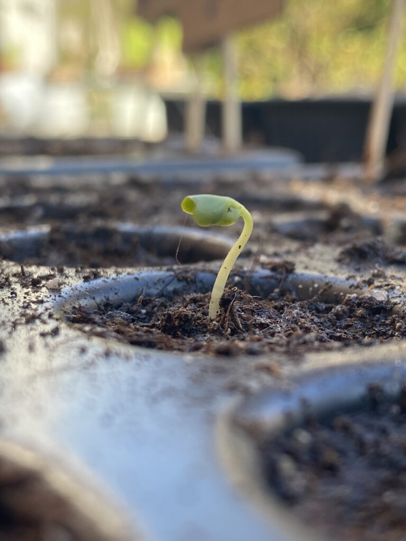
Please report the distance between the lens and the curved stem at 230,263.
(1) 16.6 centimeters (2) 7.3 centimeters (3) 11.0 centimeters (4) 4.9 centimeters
(1) 16.6 centimeters
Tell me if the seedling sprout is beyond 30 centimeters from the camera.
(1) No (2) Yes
(1) No
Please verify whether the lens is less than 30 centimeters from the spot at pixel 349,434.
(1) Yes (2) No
(1) Yes
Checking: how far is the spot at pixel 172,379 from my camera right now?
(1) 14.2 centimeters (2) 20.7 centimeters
(1) 14.2 centimeters
